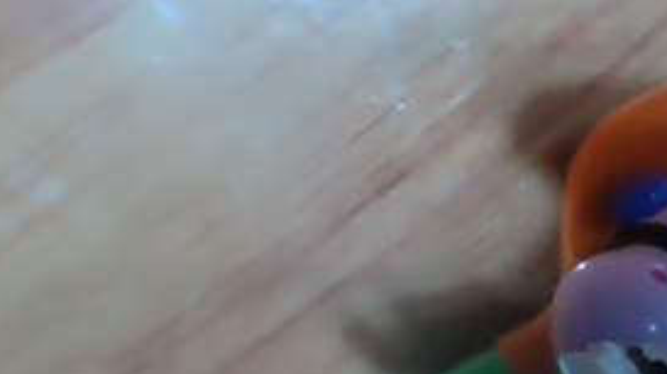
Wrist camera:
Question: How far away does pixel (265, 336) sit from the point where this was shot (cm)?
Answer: Roughly 33.4 centimetres from the viewpoint.

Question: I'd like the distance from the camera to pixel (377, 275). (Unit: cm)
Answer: Its depth is about 32.9 centimetres.

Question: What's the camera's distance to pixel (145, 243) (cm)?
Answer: 33.1 centimetres, roughly.

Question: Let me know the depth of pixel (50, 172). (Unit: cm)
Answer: Depth: 32.9 centimetres.

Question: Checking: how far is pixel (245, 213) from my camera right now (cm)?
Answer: About 32.8 centimetres.

